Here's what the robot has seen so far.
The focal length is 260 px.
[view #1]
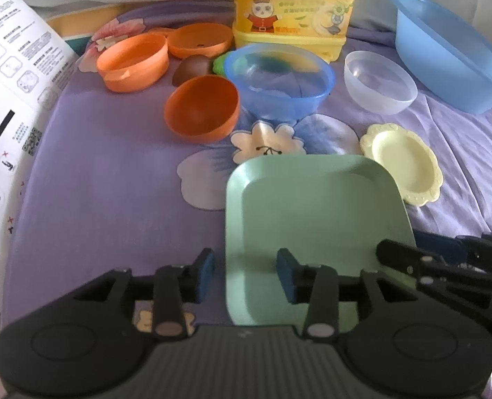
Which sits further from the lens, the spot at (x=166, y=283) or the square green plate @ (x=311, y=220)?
square green plate @ (x=311, y=220)
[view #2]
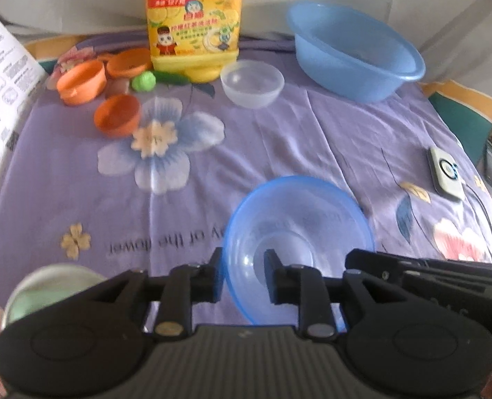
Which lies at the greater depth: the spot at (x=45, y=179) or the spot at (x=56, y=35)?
spot at (x=56, y=35)
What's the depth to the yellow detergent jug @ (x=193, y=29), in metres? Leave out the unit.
0.325
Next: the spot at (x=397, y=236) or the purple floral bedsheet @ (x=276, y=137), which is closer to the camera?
spot at (x=397, y=236)
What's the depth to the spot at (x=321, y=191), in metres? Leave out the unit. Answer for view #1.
0.193
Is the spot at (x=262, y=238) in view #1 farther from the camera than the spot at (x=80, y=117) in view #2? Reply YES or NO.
NO.
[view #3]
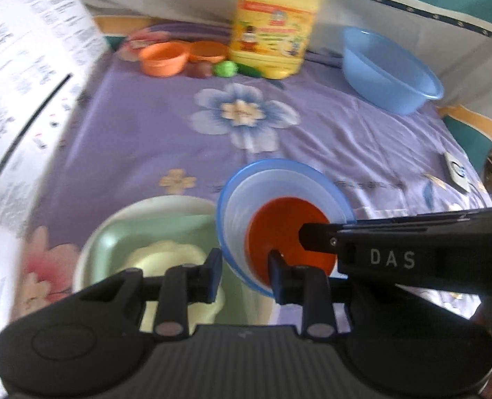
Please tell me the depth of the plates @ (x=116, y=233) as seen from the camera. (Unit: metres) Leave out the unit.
0.238
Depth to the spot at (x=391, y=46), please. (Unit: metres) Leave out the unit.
0.516
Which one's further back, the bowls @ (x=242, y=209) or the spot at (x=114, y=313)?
bowls @ (x=242, y=209)
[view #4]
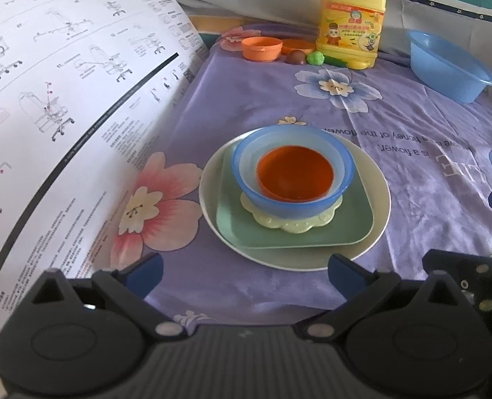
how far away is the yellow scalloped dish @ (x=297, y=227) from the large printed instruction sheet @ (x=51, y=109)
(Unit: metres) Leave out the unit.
0.316
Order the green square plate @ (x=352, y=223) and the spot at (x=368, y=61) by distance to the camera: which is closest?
green square plate @ (x=352, y=223)
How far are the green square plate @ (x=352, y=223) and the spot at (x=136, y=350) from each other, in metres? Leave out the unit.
0.209
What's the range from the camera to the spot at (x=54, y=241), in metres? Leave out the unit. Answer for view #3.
0.234
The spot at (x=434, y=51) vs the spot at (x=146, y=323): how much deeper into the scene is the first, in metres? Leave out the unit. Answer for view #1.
0.077
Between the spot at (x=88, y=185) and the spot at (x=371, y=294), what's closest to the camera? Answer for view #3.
spot at (x=371, y=294)
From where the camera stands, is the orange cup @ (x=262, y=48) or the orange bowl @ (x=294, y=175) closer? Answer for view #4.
orange bowl
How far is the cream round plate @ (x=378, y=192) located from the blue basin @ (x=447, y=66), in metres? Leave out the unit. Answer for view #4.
0.441
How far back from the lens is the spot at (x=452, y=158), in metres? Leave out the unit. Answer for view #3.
0.412
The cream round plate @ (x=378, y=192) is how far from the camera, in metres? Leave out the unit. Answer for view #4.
0.233
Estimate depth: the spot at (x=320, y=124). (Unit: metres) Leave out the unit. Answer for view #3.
0.406
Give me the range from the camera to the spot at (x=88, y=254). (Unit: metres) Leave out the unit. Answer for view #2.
0.230
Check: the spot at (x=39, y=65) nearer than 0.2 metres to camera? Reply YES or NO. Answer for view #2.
NO.
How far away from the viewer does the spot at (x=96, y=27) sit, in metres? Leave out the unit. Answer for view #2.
0.359
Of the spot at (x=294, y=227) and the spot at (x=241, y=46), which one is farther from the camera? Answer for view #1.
spot at (x=241, y=46)
